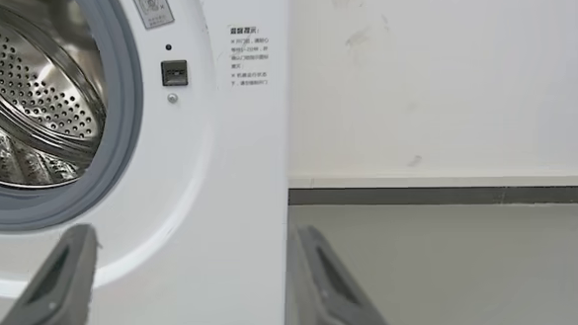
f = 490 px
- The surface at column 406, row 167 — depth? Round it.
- Maybe 113 cm.
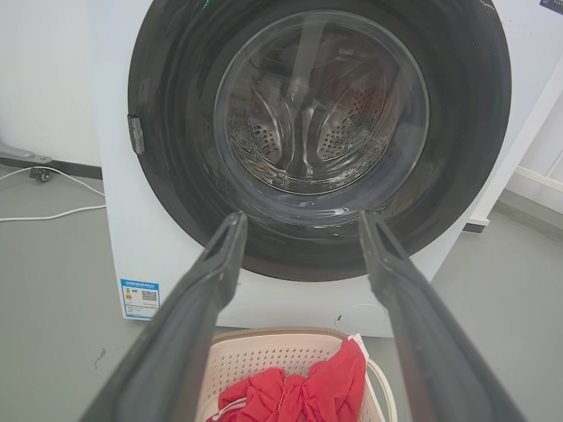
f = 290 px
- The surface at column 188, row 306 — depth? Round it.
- Maybe 7 cm.
